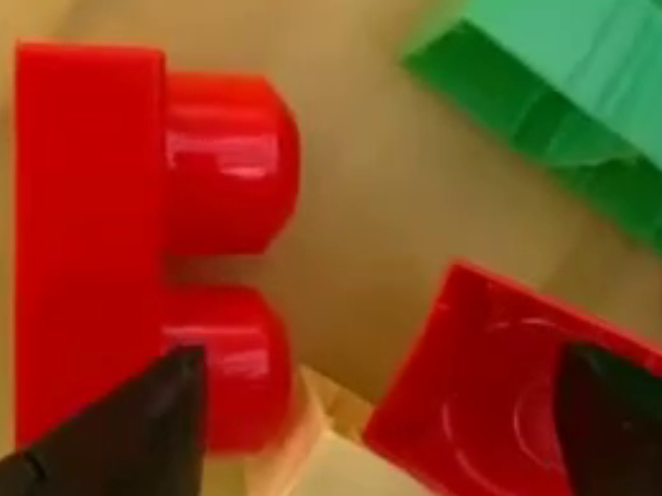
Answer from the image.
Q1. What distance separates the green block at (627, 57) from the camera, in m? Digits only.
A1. 0.114

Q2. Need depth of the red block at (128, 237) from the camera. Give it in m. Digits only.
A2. 0.109

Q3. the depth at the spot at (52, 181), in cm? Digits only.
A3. 10.6

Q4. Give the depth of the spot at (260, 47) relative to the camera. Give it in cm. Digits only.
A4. 13.9

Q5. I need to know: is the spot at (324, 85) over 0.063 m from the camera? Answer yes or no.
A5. yes

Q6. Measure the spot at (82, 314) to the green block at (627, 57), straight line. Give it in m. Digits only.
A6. 0.082

